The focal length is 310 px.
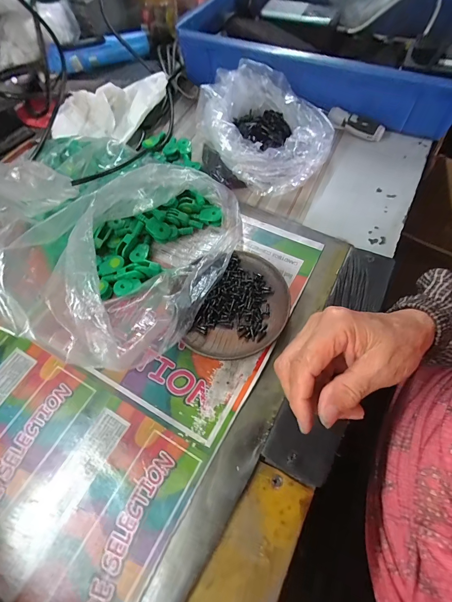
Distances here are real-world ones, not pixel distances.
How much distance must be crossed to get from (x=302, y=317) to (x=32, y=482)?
0.878 ft

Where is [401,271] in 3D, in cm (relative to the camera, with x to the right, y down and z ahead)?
(34.6, -5.8, 61.1)

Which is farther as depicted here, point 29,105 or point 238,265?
point 29,105

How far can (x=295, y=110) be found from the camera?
0.432 m

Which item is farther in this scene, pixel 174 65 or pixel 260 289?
pixel 174 65

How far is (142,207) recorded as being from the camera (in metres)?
0.353

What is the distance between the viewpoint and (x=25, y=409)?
0.905ft

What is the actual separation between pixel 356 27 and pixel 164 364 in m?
0.642

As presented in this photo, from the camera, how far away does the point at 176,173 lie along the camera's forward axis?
347 mm

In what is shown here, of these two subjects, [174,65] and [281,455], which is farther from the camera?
[174,65]

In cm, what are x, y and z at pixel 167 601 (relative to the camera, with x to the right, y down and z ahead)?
(-3.8, 19.7, 20.3)

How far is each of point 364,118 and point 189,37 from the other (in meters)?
0.295

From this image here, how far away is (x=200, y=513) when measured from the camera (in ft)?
0.739

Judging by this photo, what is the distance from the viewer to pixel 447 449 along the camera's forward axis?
24.7 cm

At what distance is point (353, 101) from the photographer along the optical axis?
45.8 centimetres

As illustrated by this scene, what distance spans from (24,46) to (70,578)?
2.250ft

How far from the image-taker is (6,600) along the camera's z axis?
21.3 cm

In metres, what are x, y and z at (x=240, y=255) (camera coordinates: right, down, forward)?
(0.015, -0.048, 0.326)

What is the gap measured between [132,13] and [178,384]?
0.697m

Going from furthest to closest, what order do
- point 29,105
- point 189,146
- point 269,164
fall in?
point 29,105
point 189,146
point 269,164

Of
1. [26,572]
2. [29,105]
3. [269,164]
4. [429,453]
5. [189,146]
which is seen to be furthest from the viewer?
[29,105]

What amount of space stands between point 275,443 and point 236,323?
0.355 ft

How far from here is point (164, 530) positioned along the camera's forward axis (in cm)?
22.3
